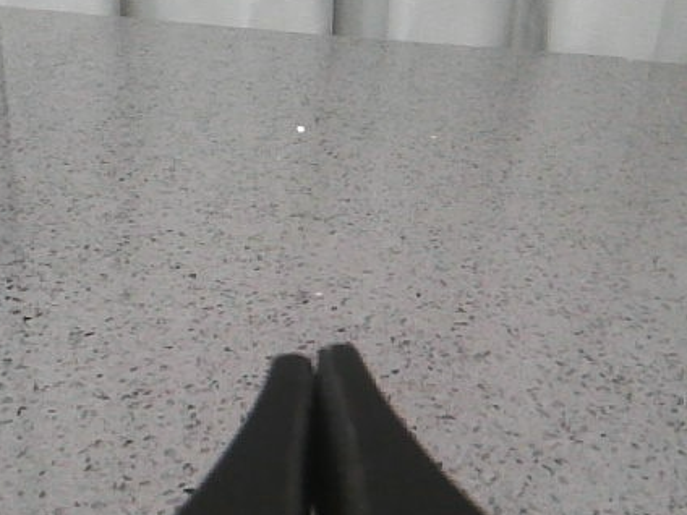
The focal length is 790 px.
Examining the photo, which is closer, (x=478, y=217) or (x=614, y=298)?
(x=614, y=298)

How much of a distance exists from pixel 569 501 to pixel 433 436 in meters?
0.039

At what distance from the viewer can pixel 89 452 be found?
0.216 m

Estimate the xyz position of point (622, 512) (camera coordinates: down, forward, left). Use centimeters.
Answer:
(6.5, 21.4, -7.2)

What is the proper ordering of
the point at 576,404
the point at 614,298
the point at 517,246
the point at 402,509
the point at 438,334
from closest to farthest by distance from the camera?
the point at 402,509, the point at 576,404, the point at 438,334, the point at 614,298, the point at 517,246

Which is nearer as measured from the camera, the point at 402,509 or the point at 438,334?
the point at 402,509

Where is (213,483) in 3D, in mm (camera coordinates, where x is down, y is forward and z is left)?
(22, 81, 13)

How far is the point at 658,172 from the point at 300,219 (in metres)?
0.196

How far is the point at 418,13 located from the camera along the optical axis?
1.964ft

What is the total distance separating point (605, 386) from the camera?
0.258 metres

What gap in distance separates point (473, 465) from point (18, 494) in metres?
0.119

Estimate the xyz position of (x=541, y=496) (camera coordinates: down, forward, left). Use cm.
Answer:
(6.2, 21.7, -5.2)

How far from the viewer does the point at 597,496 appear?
0.716 ft

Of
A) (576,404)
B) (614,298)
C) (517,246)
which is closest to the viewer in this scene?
(576,404)

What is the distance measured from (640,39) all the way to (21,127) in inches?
17.55

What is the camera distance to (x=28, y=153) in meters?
0.375

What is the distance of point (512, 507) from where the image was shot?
212 mm

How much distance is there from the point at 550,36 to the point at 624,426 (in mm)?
427

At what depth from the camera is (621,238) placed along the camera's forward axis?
0.345 m

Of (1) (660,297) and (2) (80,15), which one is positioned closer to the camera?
(1) (660,297)

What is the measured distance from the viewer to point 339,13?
60.6 cm

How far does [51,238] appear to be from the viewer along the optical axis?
0.308 m

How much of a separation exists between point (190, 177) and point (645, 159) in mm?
240
